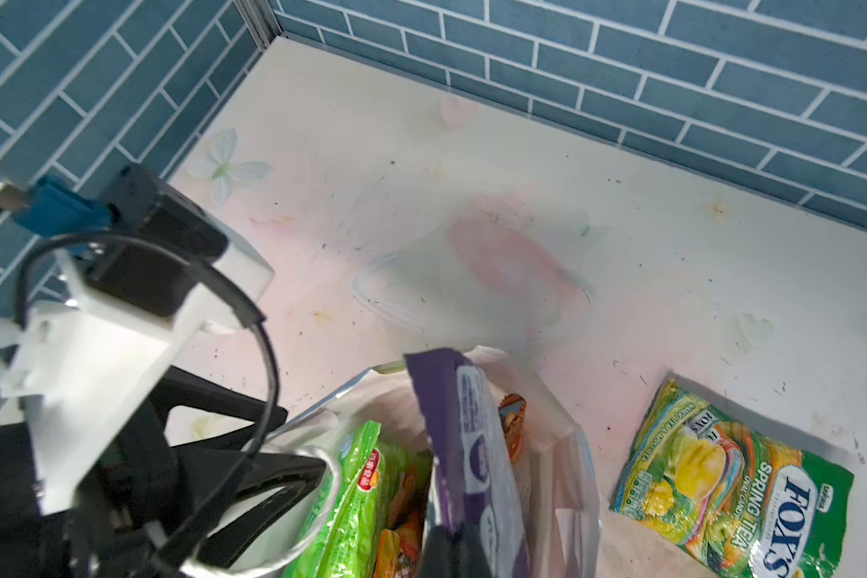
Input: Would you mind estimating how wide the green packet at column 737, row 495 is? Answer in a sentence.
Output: The green packet at column 737, row 495 is approximately 0.117 m in width.
